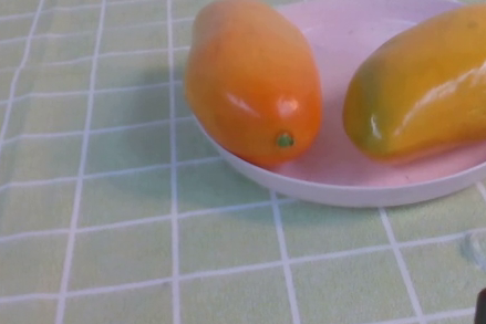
The arm must reach the deep orange fruit at 250,77, starting from the yellow-orange fruit at 453,77; which direction across the image is that, left or right?
(A) right (B) left
(B) left

To slide the yellow-orange fruit at 453,77 to the nearest side edge of the photo, which way should it move, left or right?
(A) left (B) right
(B) right

